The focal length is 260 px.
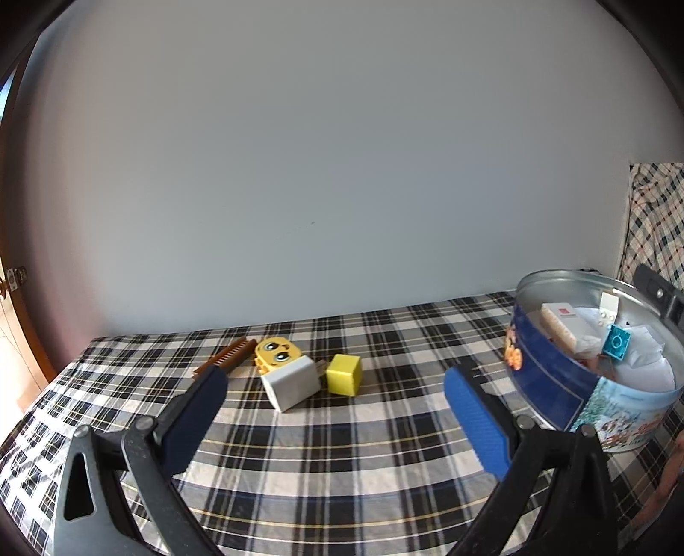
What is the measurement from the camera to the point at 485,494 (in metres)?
0.11

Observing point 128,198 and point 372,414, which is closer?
point 372,414

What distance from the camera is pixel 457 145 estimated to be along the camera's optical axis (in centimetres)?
31.0

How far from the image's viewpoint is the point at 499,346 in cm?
25.5

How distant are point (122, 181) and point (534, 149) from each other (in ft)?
2.35

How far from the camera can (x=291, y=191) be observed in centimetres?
33.8

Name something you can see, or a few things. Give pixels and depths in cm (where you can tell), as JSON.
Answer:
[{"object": "plaid tablecloth", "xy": [343, 471], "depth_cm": 15.6}, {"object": "yellow face toy", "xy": [276, 354], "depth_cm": 25.5}, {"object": "yellow cube", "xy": [344, 373], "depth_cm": 22.0}, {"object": "round metal tin", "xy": [552, 385]}, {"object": "white charger block", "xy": [290, 383], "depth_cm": 21.5}, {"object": "brown comb", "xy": [225, 361], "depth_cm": 28.0}]

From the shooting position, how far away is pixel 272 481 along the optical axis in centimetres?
15.0

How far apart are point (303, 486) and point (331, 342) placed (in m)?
0.19

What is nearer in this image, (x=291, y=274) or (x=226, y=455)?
(x=226, y=455)

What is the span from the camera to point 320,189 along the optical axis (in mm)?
338

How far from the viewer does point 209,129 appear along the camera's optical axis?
11.72 inches

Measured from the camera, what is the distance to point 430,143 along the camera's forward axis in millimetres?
310

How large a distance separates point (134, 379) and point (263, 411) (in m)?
0.21

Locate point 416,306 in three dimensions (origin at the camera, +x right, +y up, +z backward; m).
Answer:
(0.123, -0.021, -0.379)

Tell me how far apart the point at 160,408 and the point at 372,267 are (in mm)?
332

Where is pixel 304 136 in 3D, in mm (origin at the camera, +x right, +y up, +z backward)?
(-41, 213, -310)

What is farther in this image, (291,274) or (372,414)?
(291,274)
